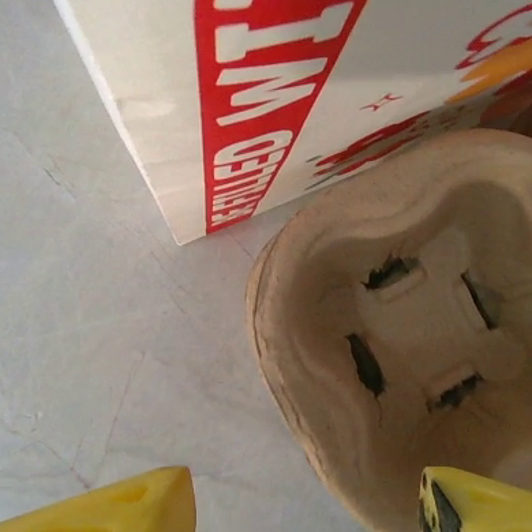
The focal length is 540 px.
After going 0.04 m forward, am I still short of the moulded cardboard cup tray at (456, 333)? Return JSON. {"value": true}
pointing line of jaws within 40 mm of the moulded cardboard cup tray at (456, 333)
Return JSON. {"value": false}
